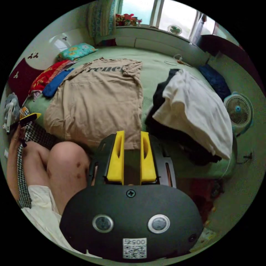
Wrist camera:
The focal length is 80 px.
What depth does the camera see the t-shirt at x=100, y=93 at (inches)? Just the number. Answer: 12.5
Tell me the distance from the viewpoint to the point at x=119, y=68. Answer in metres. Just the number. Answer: 0.413
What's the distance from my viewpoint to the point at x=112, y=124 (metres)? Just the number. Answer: 0.265
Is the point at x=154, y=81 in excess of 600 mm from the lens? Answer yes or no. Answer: no
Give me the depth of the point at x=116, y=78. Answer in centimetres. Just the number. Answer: 36.4
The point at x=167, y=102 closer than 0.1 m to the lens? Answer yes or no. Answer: no
